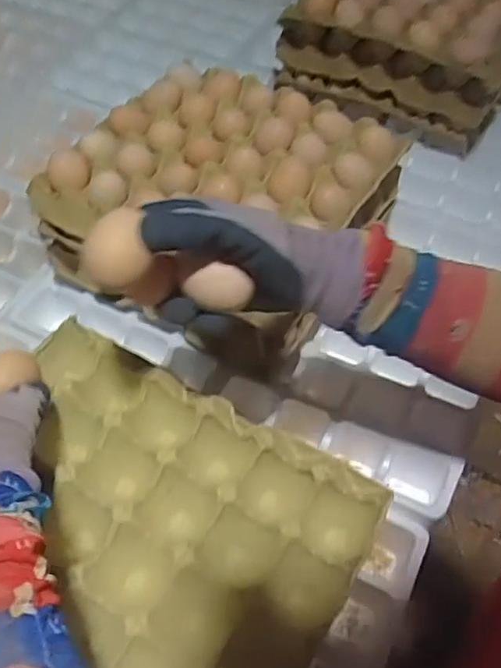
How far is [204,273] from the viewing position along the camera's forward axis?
375mm

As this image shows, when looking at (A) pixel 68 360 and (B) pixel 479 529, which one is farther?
(B) pixel 479 529

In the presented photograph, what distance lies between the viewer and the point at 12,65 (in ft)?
3.16

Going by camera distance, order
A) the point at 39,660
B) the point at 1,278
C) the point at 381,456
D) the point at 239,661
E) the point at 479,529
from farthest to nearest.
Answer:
the point at 479,529, the point at 1,278, the point at 381,456, the point at 239,661, the point at 39,660

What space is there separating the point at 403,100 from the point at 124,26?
489 mm

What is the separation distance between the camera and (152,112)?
0.70 m

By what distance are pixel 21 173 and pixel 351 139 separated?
1.457 ft

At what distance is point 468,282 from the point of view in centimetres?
41.1

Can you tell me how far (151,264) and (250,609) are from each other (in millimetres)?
229

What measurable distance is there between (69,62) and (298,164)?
20.90 inches

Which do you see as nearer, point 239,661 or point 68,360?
point 239,661

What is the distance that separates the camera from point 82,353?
0.49 metres

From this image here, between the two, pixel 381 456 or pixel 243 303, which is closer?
pixel 243 303

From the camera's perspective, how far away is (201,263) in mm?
370

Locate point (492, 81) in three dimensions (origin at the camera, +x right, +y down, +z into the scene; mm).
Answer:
(292, -304, 771)

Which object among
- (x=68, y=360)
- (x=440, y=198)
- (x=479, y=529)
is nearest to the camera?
(x=68, y=360)

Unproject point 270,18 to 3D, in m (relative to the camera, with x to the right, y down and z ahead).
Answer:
(0.033, -0.532, 1.067)

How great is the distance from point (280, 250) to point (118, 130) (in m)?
0.37

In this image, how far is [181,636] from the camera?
0.38 meters

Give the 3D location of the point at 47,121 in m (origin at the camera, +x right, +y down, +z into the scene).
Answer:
(-0.296, -0.308, 0.894)

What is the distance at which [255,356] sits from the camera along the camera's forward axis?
1.973ft

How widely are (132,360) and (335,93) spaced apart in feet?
1.84

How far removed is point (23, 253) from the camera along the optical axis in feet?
2.33
